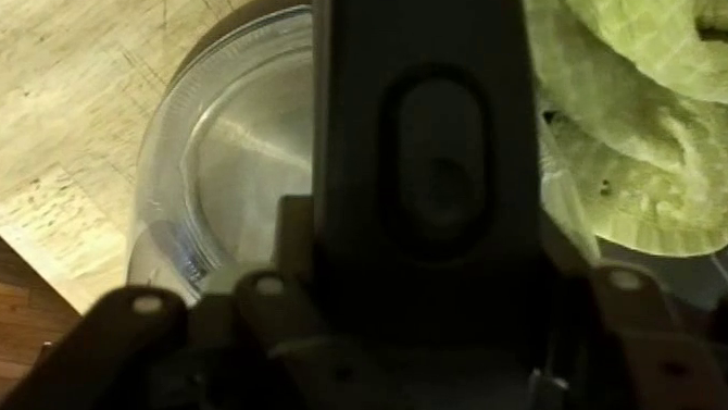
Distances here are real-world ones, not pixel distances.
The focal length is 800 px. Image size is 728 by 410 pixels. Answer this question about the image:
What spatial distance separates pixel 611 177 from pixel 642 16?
0.078 metres

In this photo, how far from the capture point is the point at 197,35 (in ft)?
1.142

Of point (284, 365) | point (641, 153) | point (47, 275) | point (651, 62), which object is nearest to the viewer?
point (284, 365)

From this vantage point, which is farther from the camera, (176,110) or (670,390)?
(176,110)

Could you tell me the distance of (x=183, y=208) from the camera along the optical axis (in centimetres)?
22.0

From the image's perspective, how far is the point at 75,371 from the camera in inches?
3.97

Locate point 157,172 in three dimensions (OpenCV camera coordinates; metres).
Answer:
(-0.059, -0.009, 0.223)

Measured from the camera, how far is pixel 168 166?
22.1cm

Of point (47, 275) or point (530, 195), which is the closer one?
point (530, 195)

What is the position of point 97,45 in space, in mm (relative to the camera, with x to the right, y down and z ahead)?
(-121, -72, 346)

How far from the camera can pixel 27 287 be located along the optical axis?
5.294ft

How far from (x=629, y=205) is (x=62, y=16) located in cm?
25.4

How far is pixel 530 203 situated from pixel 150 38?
25.2 centimetres

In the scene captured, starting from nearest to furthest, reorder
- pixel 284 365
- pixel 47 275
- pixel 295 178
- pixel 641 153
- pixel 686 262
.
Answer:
pixel 284 365 → pixel 295 178 → pixel 641 153 → pixel 686 262 → pixel 47 275

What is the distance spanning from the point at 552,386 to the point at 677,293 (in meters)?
0.242

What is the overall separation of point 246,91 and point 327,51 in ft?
0.271

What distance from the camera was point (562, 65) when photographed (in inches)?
12.46

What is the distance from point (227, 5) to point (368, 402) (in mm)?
277

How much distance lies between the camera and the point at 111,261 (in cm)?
42.1

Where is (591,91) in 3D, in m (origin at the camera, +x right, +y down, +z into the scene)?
(0.087, -0.044, 0.320)

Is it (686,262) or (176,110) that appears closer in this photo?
(176,110)

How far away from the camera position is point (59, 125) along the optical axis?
1.209 ft

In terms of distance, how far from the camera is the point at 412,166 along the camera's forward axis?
0.136 metres
